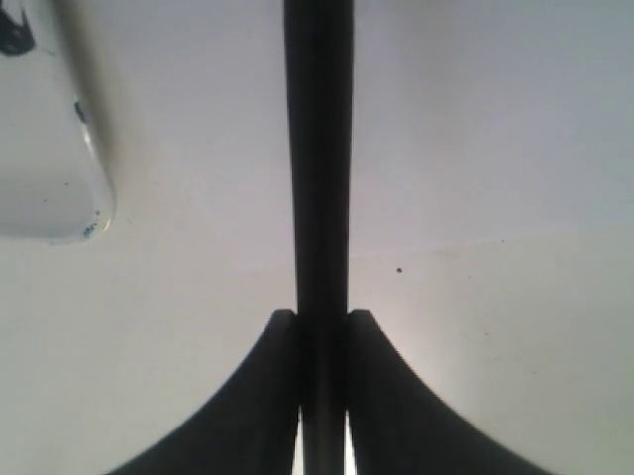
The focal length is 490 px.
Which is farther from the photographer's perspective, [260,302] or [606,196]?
[260,302]

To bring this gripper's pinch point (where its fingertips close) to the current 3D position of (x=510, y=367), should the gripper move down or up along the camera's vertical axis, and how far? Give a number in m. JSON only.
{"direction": "down", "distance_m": 0.028}

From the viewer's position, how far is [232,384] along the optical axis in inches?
3.29

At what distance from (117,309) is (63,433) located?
0.15 m

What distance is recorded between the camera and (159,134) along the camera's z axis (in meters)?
0.15

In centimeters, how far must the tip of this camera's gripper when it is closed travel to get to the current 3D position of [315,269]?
3.1

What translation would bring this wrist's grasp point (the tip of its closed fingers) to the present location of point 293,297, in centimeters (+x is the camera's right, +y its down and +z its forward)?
(-1.0, 0.0, 7.1)

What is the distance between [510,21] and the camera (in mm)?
114

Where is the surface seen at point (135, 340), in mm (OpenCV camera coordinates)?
(-85, 59, 231)

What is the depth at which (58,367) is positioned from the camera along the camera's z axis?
261mm

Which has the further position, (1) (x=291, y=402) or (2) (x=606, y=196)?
(2) (x=606, y=196)

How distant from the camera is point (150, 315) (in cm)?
21.6

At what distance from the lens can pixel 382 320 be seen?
0.620 feet

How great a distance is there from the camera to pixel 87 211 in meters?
0.17

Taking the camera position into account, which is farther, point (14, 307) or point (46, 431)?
point (46, 431)

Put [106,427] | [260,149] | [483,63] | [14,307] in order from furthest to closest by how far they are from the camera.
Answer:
[106,427] > [14,307] > [260,149] > [483,63]

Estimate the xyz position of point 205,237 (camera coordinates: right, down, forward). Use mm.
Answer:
(-40, 8, 179)

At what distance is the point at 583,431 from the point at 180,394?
0.19m

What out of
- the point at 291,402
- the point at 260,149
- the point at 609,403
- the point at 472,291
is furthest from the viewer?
the point at 609,403

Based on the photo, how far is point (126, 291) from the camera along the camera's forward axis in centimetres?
20.8

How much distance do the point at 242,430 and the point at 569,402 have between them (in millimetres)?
177

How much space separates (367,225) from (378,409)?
89mm

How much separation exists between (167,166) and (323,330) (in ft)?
0.28

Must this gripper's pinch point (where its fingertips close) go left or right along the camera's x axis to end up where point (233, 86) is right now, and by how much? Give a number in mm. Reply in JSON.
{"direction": "left", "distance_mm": 25}

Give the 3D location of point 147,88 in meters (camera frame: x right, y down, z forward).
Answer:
(-0.050, -0.037, 0.144)

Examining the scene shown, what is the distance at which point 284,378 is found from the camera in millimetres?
87
